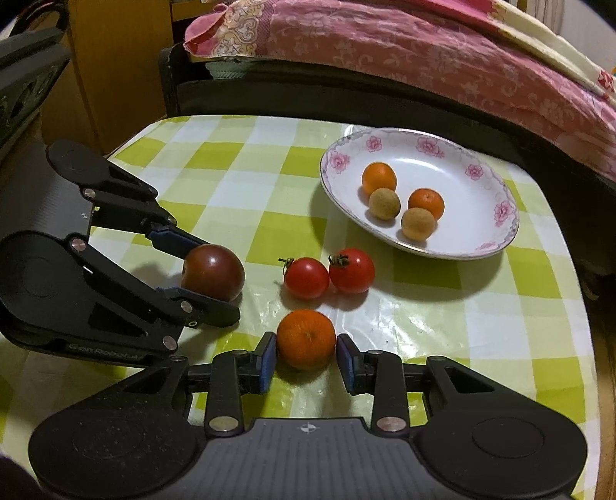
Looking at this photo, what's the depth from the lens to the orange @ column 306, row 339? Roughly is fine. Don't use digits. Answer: Fourteen centimetres
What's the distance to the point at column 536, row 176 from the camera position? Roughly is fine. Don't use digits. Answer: Twenty-nine centimetres
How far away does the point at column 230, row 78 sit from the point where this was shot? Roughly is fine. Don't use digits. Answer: Thirty-four centimetres
